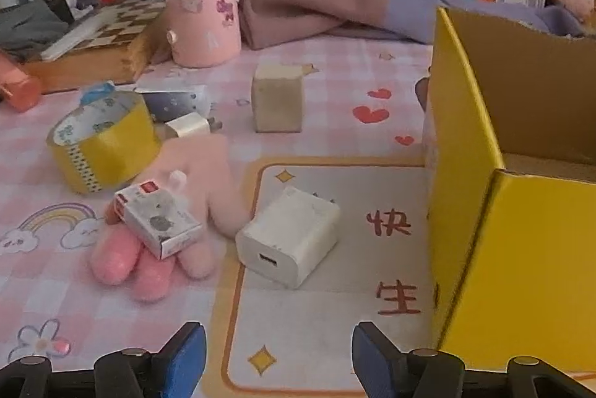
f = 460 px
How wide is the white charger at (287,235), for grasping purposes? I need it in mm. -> About 59 mm
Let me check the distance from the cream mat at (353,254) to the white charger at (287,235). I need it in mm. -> About 47 mm
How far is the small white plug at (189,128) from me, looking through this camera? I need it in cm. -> About 35.7 cm
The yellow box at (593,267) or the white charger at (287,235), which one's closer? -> The yellow box
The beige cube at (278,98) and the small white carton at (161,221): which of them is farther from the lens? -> The beige cube
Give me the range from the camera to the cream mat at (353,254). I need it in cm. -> About 27.6 cm
